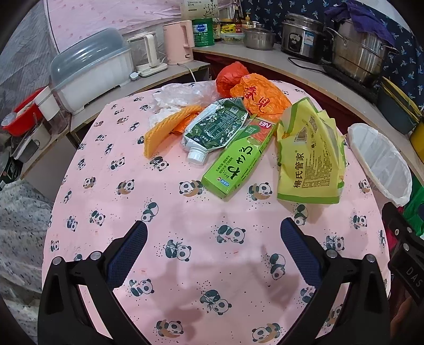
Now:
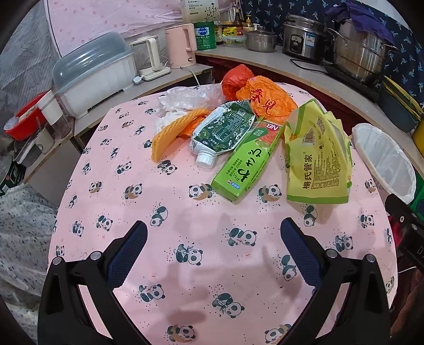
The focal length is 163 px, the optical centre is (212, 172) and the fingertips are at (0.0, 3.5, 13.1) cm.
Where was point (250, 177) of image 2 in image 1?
[240, 174]
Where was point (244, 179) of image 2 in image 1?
[234, 177]
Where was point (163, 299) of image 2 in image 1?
[153, 294]
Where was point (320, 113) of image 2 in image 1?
[312, 112]
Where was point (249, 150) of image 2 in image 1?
[240, 147]
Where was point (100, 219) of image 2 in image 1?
[93, 214]
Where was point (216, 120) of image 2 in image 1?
[208, 117]
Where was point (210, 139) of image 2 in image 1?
[201, 136]
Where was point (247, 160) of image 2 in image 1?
[237, 157]
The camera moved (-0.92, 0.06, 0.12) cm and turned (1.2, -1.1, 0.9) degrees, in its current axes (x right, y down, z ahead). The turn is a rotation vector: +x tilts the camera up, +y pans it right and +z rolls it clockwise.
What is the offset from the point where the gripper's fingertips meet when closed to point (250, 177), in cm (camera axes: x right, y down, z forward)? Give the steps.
Same point in image 1: (240, 174)
Lens distortion: small
With the camera's turn undone = (240, 174) rotated by (-1.2, 1.1, -0.9) degrees = (243, 177)
Parallax in x = 243 - 250 = -7 px, too small to triangulate
Depth ≈ 21.6 cm
Right of the camera ≈ 5.2 cm
Down from the camera ≈ 0.7 cm
From the fingertips = (right, down, depth) - fingertips = (5.2, 0.7, 21.6) - (0.0, 3.5, 13.1) = (5.2, -2.8, 8.5) cm
Between the fingers? no
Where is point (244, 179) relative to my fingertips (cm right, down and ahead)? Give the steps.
Same point in image 1: (234, 177)
Lens distortion: small
With the camera's turn undone = (234, 177) rotated by (-1.2, 1.1, -0.9) degrees = (237, 180)
Parallax in x = 237 - 244 = -7 px, too small to triangulate
Depth ≈ 21.4 cm
Right of the camera = (x - centre x) * depth / focal length = (244 - 212) * 21.4 / 163 = 4.2 cm
Down from the camera = (y - centre y) * depth / focal length = (179 - 172) * 21.4 / 163 = 0.9 cm
From the fingertips = (right, down, depth) - fingertips = (4.2, 0.9, 21.4) - (0.0, 3.5, 13.1) = (4.2, -2.6, 8.3) cm
Between the fingers? no
